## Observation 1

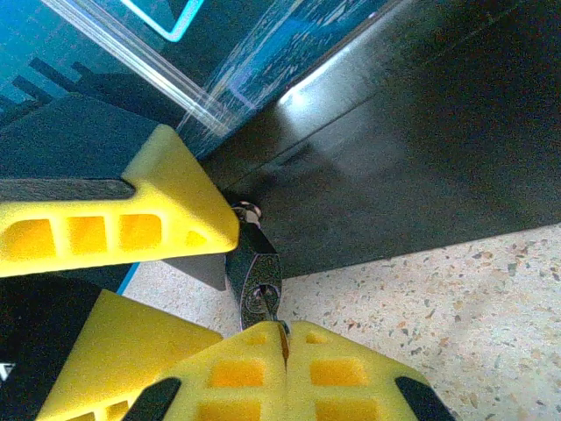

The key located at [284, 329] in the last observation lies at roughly 8.5 centimetres from the camera.
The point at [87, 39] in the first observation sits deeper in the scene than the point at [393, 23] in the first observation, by 54.1 centimetres.
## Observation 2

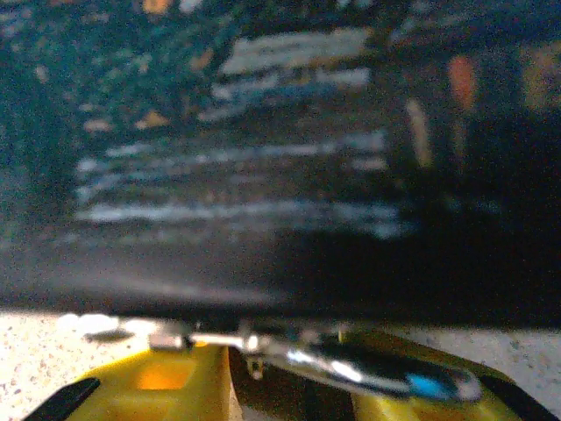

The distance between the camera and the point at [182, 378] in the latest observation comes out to 7.2 centimetres.
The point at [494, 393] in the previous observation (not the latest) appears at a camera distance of 9.1 centimetres.
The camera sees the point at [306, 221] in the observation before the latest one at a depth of 13.9 centimetres.
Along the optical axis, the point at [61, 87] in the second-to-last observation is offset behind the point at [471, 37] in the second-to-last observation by 51.9 centimetres.
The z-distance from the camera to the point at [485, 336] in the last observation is 9.0 centimetres.
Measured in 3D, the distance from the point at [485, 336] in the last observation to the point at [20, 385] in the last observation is 15.2 centimetres.
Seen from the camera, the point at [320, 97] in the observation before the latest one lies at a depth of 8.8 centimetres.
